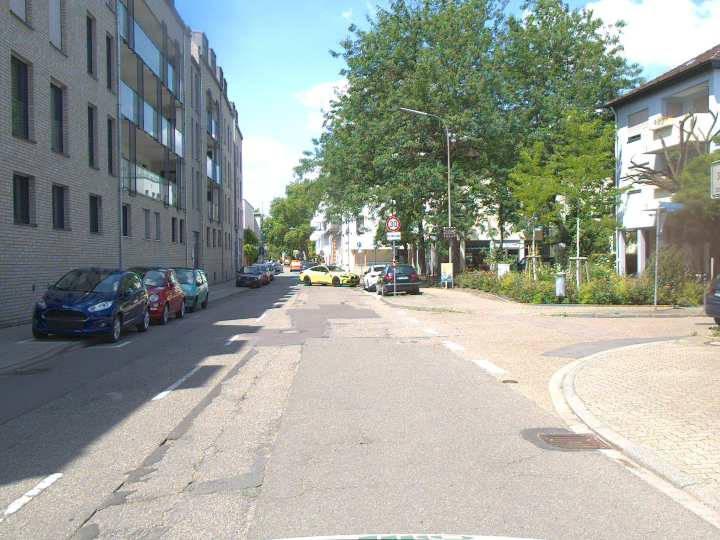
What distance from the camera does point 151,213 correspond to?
3266cm

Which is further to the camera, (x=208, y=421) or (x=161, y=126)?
(x=161, y=126)

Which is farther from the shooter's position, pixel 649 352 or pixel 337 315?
pixel 337 315

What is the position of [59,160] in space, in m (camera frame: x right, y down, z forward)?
(-8.76, -3.03, 21.36)

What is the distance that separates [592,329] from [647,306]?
663cm

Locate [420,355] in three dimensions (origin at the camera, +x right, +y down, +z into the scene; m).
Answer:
(1.02, 1.37, 12.18)

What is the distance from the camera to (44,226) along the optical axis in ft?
66.3

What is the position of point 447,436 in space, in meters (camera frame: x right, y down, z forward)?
(0.78, 1.42, 6.47)

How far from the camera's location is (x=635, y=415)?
718 cm

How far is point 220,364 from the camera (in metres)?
11.6

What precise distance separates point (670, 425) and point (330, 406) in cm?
340

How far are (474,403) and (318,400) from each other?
5.74 ft

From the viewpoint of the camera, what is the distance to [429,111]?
138 feet

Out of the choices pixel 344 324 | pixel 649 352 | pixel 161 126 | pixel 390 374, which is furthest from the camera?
pixel 161 126

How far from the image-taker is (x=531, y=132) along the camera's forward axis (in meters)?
47.3

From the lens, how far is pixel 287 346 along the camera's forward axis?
45.8 ft

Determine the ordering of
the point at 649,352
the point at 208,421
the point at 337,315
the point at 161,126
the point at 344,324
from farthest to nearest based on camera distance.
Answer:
the point at 161,126
the point at 337,315
the point at 344,324
the point at 649,352
the point at 208,421

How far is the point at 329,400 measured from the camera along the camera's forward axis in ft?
27.0

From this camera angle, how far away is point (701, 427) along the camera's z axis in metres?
6.61

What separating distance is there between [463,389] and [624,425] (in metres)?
2.32

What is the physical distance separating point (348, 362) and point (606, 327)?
8.20 m

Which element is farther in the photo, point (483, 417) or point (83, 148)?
point (83, 148)

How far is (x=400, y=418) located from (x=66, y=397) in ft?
14.2
